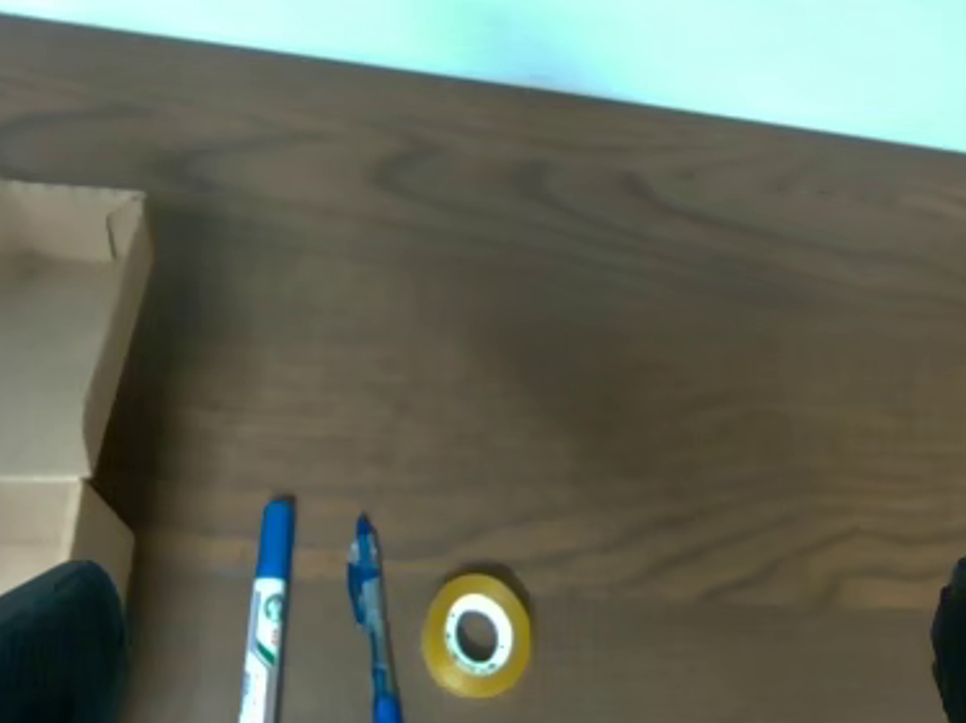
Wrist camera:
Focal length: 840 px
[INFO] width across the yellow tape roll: 53 millimetres.
